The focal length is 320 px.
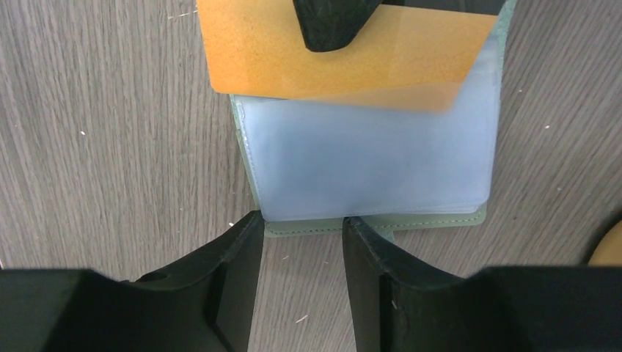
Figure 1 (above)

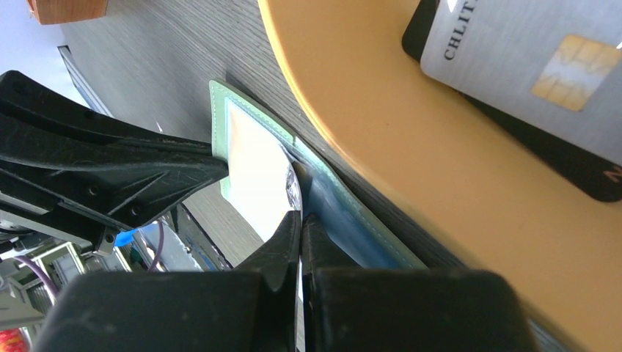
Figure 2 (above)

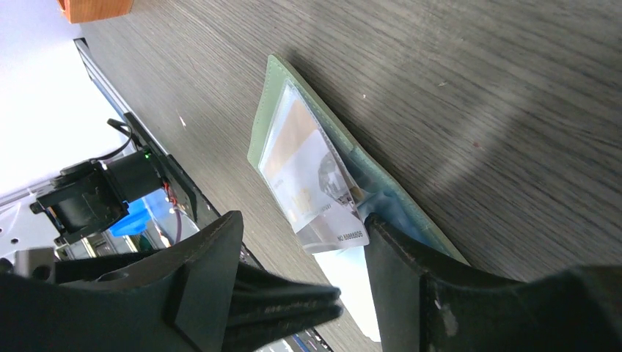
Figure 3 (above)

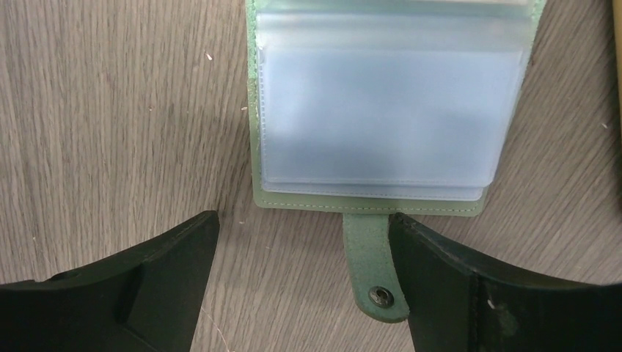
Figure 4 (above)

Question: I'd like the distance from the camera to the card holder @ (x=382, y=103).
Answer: 0.117 m

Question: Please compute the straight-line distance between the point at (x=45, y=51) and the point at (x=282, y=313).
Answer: 0.165 m

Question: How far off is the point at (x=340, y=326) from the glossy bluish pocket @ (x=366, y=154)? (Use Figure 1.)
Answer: 0.119 m

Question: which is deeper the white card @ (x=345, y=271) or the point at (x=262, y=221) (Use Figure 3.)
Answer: the point at (x=262, y=221)

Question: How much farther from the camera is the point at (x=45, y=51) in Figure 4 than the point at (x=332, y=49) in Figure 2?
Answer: 0.060 m

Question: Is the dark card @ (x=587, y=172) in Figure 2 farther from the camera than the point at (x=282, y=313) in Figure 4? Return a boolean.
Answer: false

